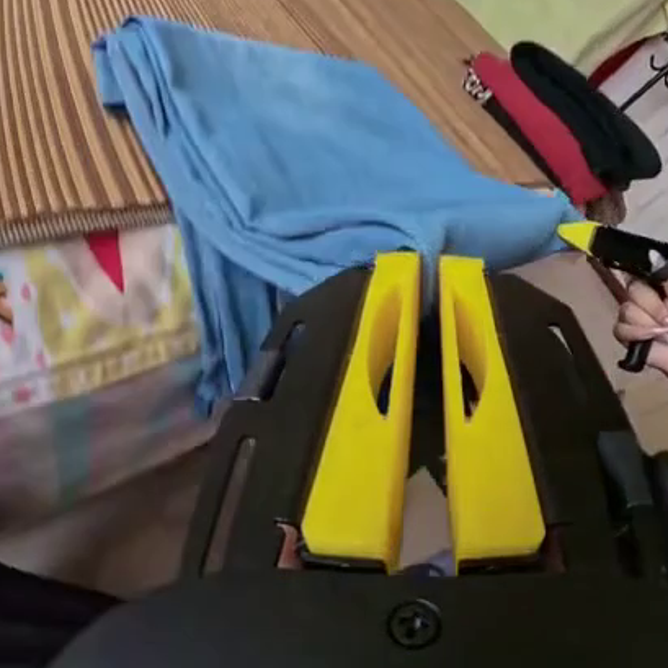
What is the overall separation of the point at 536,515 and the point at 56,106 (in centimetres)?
38.8

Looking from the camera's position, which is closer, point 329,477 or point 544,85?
point 329,477

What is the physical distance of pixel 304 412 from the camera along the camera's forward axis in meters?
0.08

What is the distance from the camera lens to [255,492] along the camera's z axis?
7.4 centimetres

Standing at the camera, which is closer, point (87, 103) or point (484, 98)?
point (87, 103)

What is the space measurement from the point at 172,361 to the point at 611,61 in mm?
2892

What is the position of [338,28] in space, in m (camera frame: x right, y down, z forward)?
(-0.013, -0.525, 0.702)

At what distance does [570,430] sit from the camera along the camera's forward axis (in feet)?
0.24

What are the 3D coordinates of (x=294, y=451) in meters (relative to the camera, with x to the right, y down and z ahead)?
(-0.007, 0.020, 0.078)

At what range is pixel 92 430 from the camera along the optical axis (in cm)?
30.0

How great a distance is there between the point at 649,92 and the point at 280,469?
302.1 centimetres

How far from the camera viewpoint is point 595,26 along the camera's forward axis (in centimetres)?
178.8

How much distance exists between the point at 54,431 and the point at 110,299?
0.09m

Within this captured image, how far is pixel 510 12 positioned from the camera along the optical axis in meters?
2.01

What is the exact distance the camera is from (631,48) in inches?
77.31

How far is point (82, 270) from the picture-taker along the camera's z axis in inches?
10.51

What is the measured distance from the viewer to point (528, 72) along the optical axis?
2.918ft

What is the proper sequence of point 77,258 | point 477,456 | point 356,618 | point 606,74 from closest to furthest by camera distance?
1. point 356,618
2. point 477,456
3. point 77,258
4. point 606,74

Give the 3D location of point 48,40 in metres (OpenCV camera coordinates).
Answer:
(-0.268, -0.238, 0.321)

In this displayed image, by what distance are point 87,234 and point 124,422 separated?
128mm

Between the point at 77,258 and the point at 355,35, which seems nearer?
the point at 77,258

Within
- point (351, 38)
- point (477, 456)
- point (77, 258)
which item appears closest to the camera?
point (477, 456)

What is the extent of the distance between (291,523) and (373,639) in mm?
24
